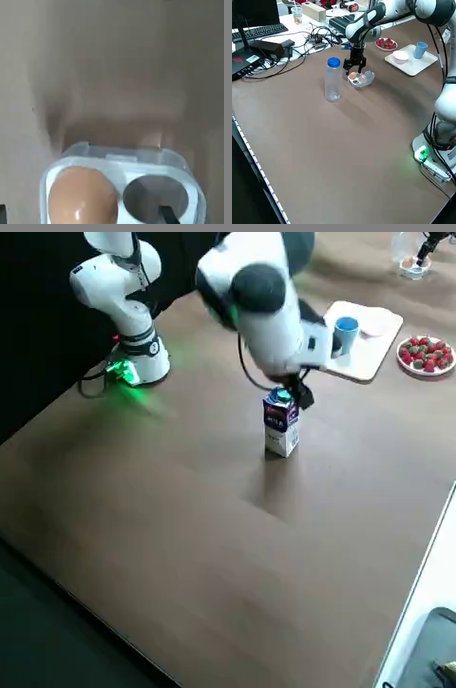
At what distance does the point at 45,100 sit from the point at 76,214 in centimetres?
8.5

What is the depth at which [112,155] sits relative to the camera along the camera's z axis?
6.67 inches

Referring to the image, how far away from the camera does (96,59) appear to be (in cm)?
17.7

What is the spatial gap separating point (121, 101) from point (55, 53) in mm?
56

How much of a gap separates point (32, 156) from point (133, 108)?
89 millimetres

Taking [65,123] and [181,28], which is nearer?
[181,28]

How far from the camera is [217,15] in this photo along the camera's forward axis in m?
0.163

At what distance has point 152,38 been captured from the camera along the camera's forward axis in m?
0.170

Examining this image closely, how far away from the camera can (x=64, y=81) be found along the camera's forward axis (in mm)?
183

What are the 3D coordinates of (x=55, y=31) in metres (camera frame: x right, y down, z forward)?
(-0.038, -0.054, 0.175)

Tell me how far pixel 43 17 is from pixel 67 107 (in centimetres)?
6.3

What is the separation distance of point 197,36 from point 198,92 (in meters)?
0.035

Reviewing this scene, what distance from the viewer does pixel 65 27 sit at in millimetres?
174

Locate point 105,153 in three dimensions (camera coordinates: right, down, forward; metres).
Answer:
(-0.005, 0.028, 0.173)

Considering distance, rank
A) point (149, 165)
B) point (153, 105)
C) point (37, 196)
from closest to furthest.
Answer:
point (149, 165) → point (153, 105) → point (37, 196)

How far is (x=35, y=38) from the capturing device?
0.584ft

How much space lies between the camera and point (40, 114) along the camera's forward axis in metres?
0.191

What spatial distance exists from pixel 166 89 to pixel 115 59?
0.039 metres

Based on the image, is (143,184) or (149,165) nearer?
(149,165)

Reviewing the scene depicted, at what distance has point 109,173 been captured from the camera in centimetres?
16.5

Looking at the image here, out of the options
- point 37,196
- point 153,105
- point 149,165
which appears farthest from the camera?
point 37,196

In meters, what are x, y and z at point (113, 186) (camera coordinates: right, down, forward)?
(0.001, 0.048, 0.165)
